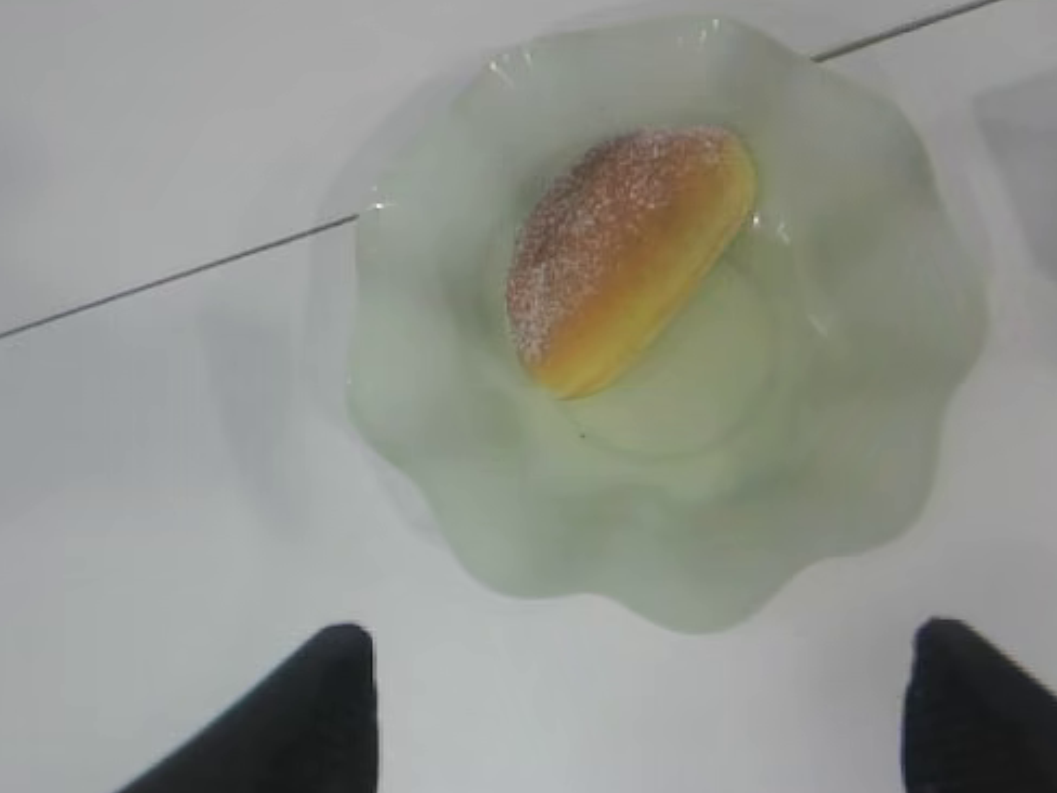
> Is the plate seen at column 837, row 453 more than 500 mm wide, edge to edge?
no
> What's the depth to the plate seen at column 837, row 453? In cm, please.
38.7 cm
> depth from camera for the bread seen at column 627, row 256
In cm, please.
36.0 cm
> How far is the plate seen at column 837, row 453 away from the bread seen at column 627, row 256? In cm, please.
10.6 cm
